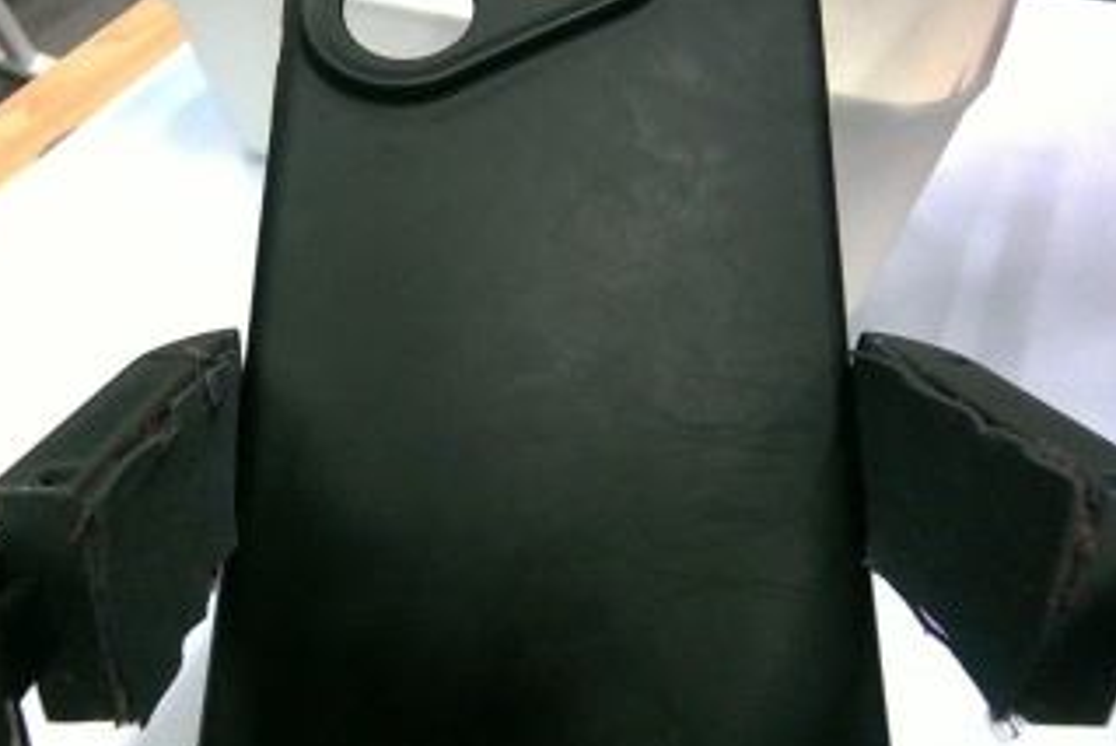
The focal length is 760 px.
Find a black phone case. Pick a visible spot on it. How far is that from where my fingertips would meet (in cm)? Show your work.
Where the fingertips would meet: at (536, 402), depth ≈ 11.4 cm
Black phone case: at (547, 583), depth ≈ 8.3 cm
Forward = object depth - fingertip depth = 8.3 - 11.4 = -3.1 cm
Right of the fingertips ≈ -0.1 cm
Down from the fingertips ≈ 1.8 cm
Distance = √(forward² + right² + down²) = √((-3.1)² + (-0.1)² + 1.8²) = 3.6 cm
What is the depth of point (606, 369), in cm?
8.8
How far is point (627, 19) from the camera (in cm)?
9.9
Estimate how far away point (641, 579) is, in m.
0.083
